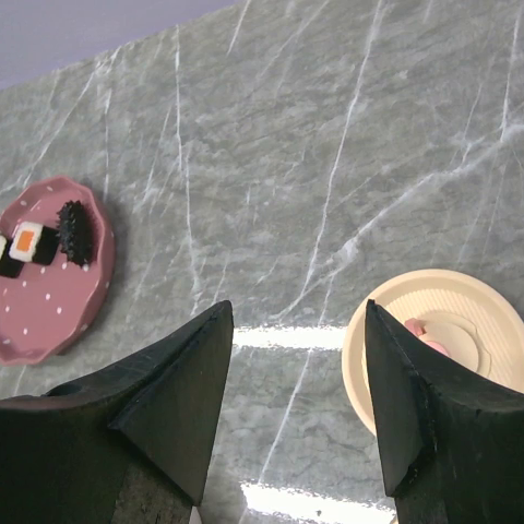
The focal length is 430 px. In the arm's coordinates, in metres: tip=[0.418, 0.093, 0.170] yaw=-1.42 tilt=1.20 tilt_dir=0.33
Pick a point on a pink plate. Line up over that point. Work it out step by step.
Pink plate: at (33, 313)
Going straight down, the gripper lands at: (406, 347)
Error right in the image ≈ -0.378 m
Error up in the image ≈ 0.043 m
Image right, in the arm's axes = (cos(yaw), sin(yaw)) = (cos(-1.42), sin(-1.42)) = (0.150, -0.989)
Image up, in the arm's axes = (-sin(yaw), cos(yaw)) = (0.989, 0.150)
Move = error right × image right + error up × image up = -0.378 × (0.150, -0.989) + 0.043 × (0.989, 0.150) = (-0.014, 0.380) m
Target = tip + move = (0.418, 0.093) + (-0.014, 0.380) = (0.404, 0.473) m
Distance to move = √((-0.014)² + 0.380²) = 0.380 m
Lined up already (within 0.02 m)? 0.380 ≥ 0.02, so no
